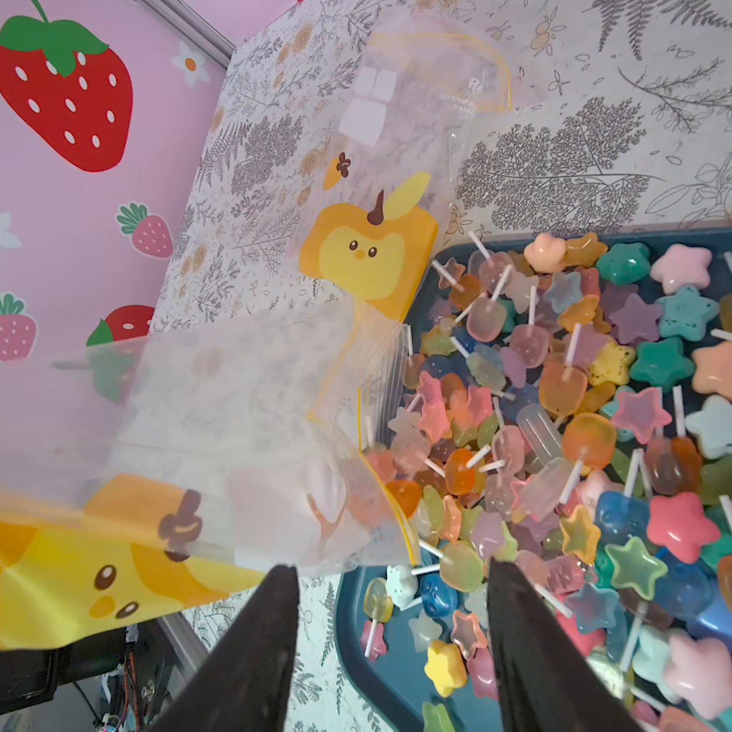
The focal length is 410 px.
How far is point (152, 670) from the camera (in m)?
0.406
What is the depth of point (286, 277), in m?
0.435
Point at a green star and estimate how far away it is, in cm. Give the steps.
Position in the image: (661, 367)
Edges: (656, 386), (674, 338)
Size in the image = √((674 - 656)² + (386 - 338)²) = 51 px
True size ≈ 2.1 cm
Depth = focal length × true size / size in the image = 410 × 2.1 / 51 = 16.9 cm
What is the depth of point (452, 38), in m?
0.351
